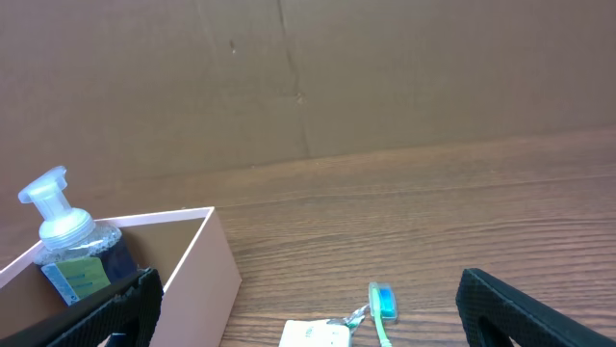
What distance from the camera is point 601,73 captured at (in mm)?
508

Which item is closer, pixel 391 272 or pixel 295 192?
pixel 391 272

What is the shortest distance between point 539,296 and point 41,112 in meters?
0.906

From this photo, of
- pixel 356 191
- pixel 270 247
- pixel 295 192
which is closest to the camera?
pixel 270 247

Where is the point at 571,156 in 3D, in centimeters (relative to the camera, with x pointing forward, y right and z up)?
(47.3, 40.7, 2.4)

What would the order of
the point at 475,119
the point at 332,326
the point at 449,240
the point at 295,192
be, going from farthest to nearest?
the point at 475,119 → the point at 295,192 → the point at 449,240 → the point at 332,326

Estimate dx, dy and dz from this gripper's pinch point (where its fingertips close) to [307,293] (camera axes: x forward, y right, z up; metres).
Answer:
(0.234, 0.003, -0.093)

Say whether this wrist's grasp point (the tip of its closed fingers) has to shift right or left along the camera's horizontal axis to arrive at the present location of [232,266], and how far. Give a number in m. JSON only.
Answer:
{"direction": "left", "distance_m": 0.079}

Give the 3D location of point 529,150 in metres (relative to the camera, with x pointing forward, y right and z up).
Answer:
(0.511, 0.371, 0.035)

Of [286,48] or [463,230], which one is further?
[286,48]

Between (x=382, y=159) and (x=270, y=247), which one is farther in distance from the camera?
(x=382, y=159)

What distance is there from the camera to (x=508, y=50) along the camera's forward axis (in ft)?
1.674

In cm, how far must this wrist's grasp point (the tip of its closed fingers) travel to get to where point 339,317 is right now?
22.8

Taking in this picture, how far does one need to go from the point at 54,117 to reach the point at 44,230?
1.695 ft

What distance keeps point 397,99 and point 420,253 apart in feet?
1.036

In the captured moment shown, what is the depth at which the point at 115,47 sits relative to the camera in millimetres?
586

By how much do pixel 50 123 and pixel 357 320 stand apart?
765 mm

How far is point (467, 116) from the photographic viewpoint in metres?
0.567

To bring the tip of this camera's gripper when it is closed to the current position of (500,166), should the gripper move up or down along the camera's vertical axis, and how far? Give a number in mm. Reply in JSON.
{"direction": "up", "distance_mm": 44}

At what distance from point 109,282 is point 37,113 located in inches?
22.80

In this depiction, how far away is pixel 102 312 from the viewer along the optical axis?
0.070 meters

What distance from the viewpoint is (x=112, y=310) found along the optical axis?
0.073 meters

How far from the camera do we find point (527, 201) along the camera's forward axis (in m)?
0.396

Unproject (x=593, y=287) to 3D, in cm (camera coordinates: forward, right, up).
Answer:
(27.4, 25.5, -10.2)

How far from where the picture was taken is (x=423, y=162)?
541 millimetres

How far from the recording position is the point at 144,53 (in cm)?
58.5

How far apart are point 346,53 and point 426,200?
28.4 cm
